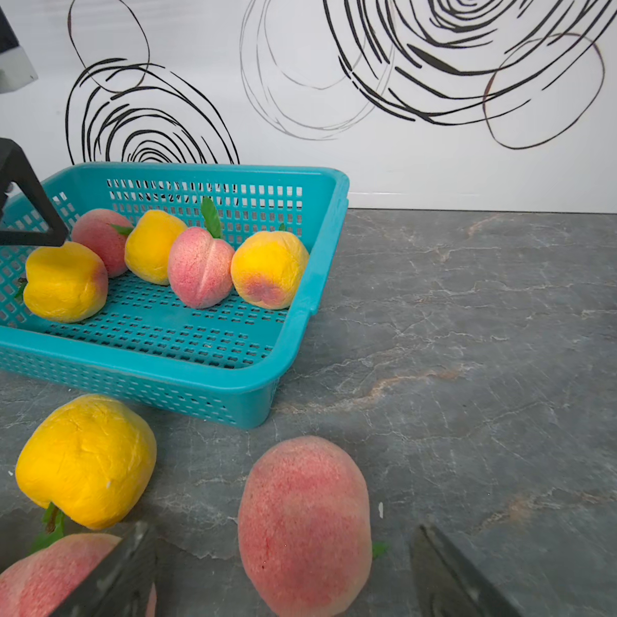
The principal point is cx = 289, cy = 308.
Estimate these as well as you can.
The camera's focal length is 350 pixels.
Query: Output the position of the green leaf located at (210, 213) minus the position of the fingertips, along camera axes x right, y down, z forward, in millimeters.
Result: (-78, -138, 249)
